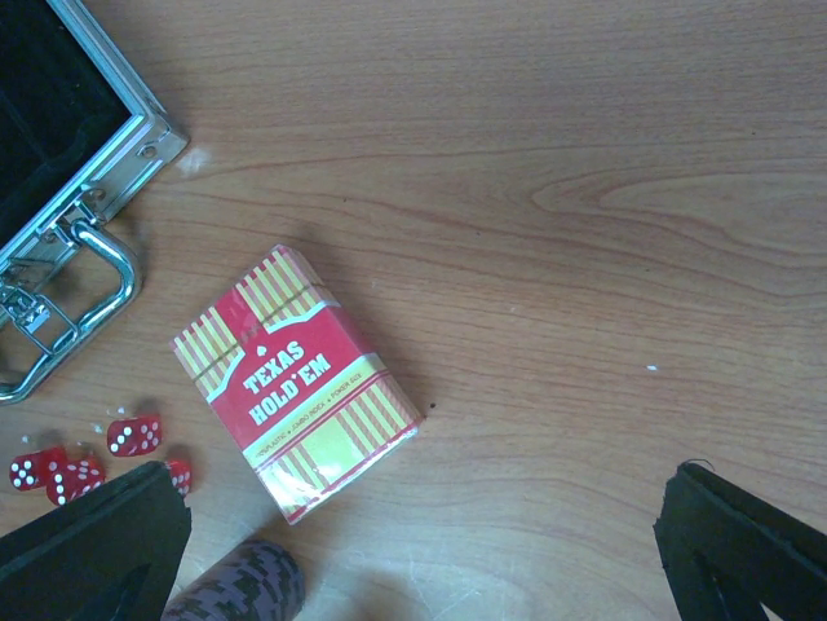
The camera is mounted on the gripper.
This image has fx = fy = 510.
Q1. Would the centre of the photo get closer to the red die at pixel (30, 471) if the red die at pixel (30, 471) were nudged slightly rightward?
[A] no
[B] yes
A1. [B]

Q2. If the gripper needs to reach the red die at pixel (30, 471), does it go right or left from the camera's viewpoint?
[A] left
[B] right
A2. [A]

